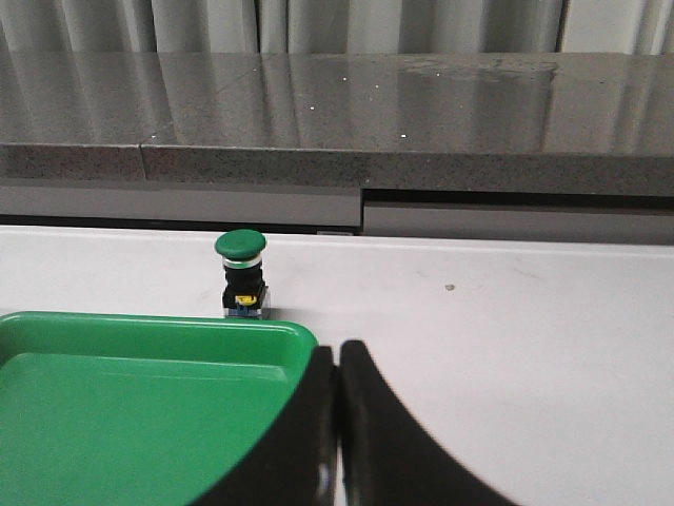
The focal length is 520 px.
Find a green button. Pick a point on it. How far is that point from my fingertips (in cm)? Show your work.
Where the fingertips would meet: at (347, 383), depth ≈ 11.7 cm
Green button: at (237, 245), depth ≈ 38.4 cm
Forward = object depth - fingertip depth = 38.4 - 11.7 = 26.7 cm
Right of the fingertips ≈ -7.4 cm
Down from the fingertips ≈ -2.9 cm
Distance = √(forward² + right² + down²) = √(26.7² + (-7.4)² + (-2.9)²) = 27.9 cm
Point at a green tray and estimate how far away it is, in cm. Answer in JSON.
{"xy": [127, 410], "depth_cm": 34.2}
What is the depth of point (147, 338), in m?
0.383
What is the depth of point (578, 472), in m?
0.297
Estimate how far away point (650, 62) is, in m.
0.894
